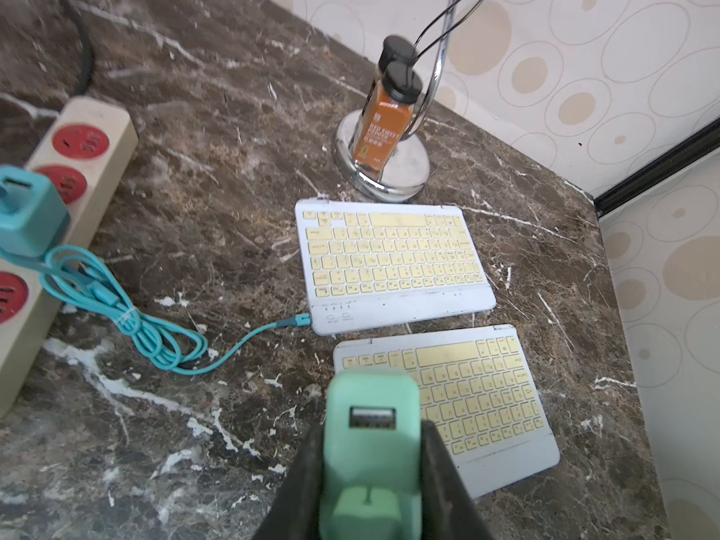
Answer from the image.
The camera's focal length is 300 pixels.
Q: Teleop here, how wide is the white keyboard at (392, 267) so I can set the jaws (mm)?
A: 146 mm
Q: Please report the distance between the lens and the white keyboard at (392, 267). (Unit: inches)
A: 14.1 in
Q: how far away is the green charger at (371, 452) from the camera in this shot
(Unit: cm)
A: 7.8 cm
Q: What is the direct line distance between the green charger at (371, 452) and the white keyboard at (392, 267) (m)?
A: 0.285 m
